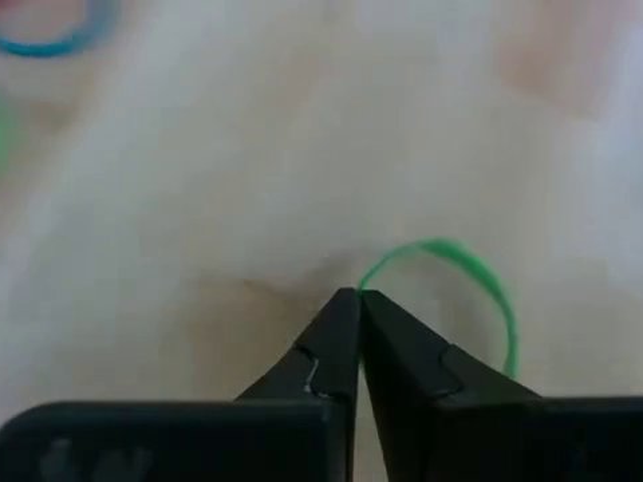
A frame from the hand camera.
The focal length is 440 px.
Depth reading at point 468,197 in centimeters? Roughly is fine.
13 centimetres
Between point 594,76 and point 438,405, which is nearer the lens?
Point 438,405
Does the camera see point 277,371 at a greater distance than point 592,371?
No
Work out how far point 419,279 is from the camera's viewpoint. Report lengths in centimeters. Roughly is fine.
12 centimetres
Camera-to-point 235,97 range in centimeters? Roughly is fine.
12 centimetres
